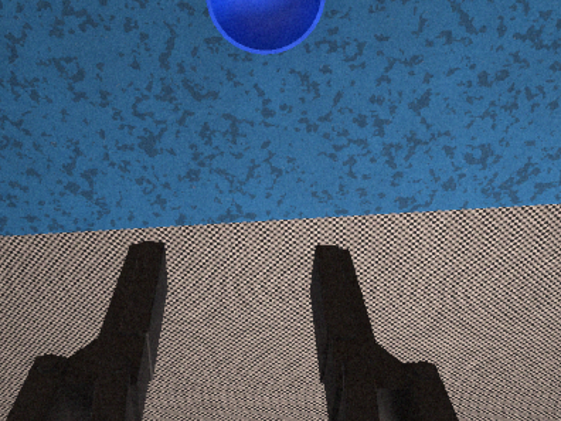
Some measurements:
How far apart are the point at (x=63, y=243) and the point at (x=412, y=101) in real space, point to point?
The real-world distance between the point at (x=63, y=243) and the point at (x=412, y=101) is approximately 113.5 cm.

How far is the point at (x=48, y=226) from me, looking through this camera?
The camera's distance to the point at (x=48, y=226) comes out to 55.2 cm.

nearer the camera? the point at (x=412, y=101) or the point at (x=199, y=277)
Looking at the point at (x=412, y=101) and the point at (x=199, y=277), what sits nearer the lens is the point at (x=412, y=101).

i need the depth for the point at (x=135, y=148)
The range from the camera to the point at (x=135, y=148) is 50.6 cm.

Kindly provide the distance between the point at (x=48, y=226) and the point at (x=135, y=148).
As the crow flies, the point at (x=48, y=226) to the point at (x=135, y=148) is 12.6 cm.

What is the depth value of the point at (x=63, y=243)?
The image puts the point at (x=63, y=243) at a depth of 141.3 cm.

